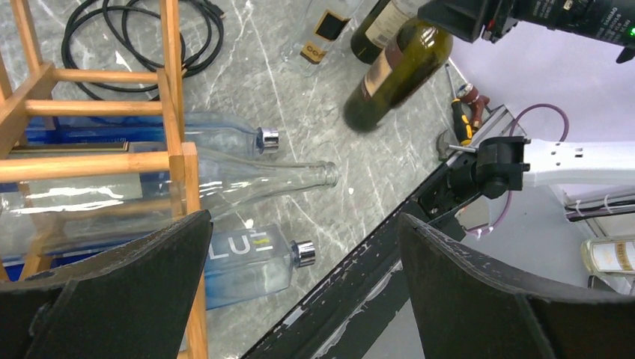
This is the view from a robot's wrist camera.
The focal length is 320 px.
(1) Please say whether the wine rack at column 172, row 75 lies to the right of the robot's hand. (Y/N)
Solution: N
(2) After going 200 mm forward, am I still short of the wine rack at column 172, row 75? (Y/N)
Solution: N
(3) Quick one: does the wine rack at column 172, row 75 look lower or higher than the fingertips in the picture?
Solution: higher
